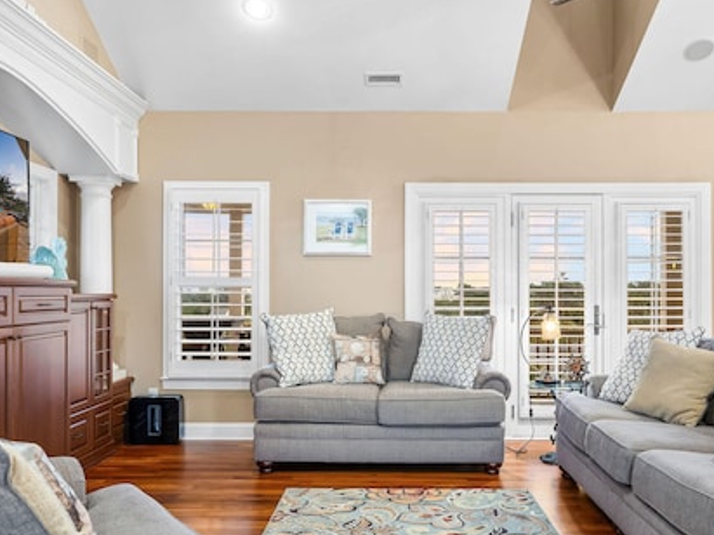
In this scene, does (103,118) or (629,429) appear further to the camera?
(103,118)

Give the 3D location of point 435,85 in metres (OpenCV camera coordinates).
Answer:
(0.63, -1.45, 4.97)

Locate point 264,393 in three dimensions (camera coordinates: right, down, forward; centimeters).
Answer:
(-62, 86, 422)

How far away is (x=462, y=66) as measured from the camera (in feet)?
15.8

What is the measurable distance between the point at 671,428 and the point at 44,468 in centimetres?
287

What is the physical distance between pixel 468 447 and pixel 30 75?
3577 mm

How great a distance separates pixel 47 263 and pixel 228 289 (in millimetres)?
1474

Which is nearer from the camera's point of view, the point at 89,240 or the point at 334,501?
the point at 334,501

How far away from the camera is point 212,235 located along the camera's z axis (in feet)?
17.1

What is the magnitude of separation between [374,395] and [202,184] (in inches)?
92.1

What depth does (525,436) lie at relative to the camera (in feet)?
16.6

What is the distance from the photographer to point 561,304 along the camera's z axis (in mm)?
5047

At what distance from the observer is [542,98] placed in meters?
5.12

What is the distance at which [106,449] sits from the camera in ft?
15.2

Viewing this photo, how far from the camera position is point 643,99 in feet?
16.2

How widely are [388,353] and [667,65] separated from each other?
119 inches

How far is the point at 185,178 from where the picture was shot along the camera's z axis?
5251 millimetres

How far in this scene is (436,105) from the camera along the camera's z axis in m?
5.12

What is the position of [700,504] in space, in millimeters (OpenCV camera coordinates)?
(1208, 833, 2116)

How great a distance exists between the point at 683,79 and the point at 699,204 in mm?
1013
